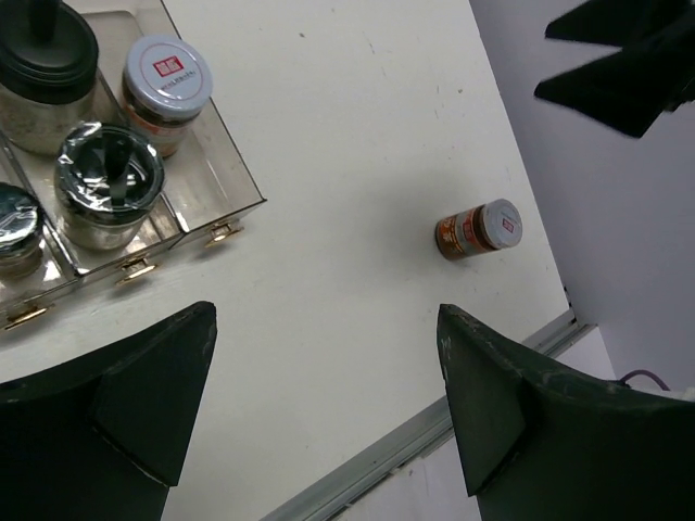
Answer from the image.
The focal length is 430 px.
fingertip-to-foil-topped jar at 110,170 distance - 19.2 centimetres.
